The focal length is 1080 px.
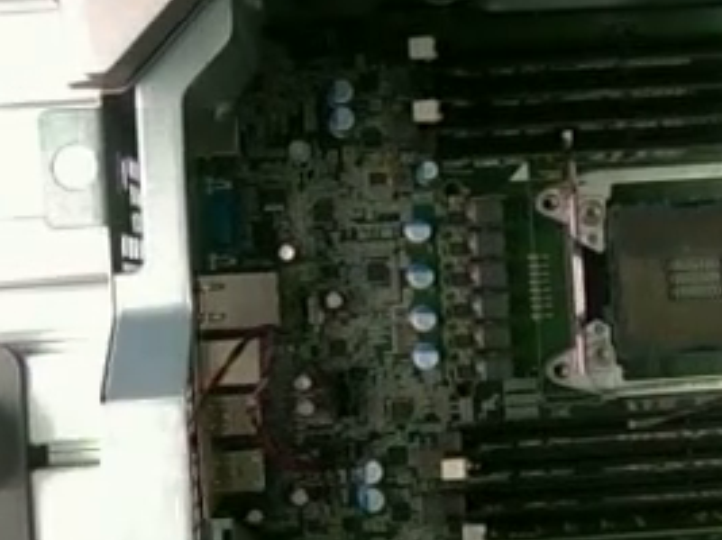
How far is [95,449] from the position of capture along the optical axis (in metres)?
0.369

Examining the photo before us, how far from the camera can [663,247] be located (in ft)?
1.165

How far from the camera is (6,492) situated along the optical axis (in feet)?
1.197

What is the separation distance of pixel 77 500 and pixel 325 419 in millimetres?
93

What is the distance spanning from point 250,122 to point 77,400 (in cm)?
11.3

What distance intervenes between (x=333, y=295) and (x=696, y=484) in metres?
0.135

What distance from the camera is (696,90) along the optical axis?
0.358m

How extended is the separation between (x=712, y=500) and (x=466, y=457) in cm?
8.5

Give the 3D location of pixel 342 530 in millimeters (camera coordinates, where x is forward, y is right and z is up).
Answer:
(353, -6, -86)

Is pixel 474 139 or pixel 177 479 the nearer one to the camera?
pixel 177 479

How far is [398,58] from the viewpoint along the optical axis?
1.167 ft

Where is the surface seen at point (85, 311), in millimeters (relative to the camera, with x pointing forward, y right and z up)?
(371, -95, -15)

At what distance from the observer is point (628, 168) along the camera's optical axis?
0.358 metres

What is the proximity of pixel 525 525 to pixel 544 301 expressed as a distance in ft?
0.242

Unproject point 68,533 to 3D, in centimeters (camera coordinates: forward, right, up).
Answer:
(36.8, -10.1, -9.1)

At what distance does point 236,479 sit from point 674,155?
0.588 ft

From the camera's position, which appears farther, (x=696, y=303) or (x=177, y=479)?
(x=696, y=303)

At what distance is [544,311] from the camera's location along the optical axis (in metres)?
0.356

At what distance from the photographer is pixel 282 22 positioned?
351 mm

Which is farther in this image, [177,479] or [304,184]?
[304,184]

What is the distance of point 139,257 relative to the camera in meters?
0.220
